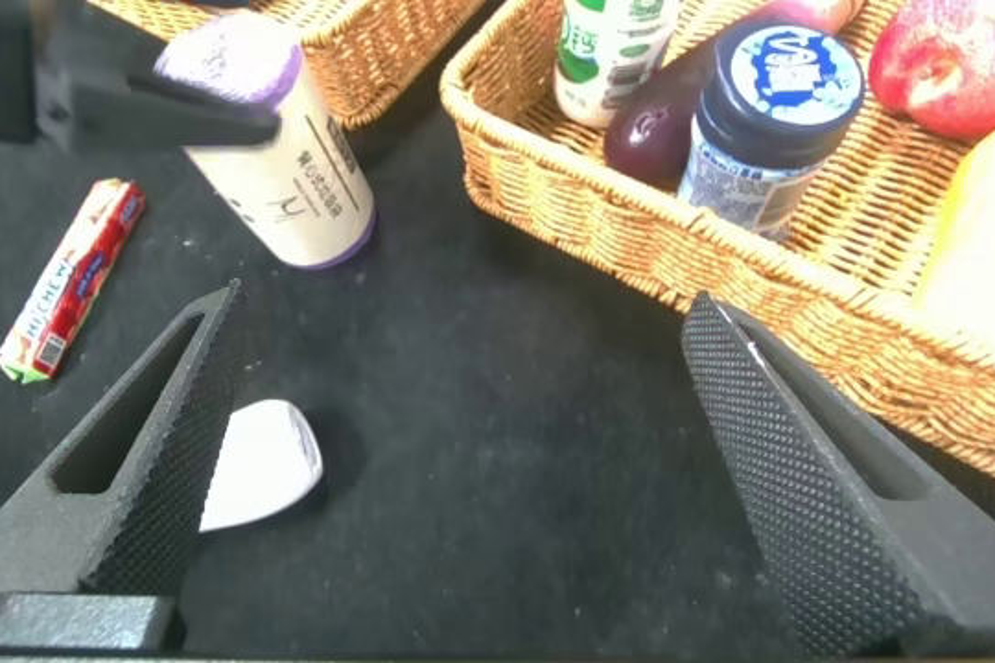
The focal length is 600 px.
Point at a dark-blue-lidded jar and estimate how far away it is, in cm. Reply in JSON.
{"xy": [784, 93], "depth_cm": 19.3}
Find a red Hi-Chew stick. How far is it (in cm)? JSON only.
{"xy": [70, 279], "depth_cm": 34.3}
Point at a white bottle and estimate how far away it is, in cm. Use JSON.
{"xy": [616, 30], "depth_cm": 25.0}
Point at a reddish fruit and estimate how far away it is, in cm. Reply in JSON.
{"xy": [944, 56], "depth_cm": 23.4}
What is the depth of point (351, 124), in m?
0.363
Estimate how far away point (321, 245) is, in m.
0.306
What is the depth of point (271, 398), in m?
0.298
